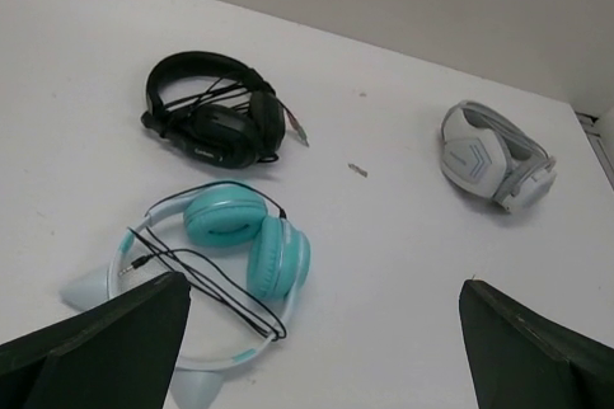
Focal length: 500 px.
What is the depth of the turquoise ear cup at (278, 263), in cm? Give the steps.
True span ≈ 7.8 cm
Edge pixels: (272, 298), (287, 222)
Apparent span = √((287 - 272)² + (298 - 222)²) = 77 px
Distance = focal length × true span / apparent span = 500 × 7.8 / 77 = 50.6 cm
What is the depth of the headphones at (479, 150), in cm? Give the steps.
True span ≈ 18.6 cm
Edge pixels: (441, 125), (545, 194)
Apparent span = √((545 - 441)² + (194 - 125)²) = 125 px
Distance = focal length × true span / apparent span = 500 × 18.6 / 125 = 74.4 cm
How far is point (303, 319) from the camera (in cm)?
54.4
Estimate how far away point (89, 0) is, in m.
0.681
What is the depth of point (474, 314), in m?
0.134
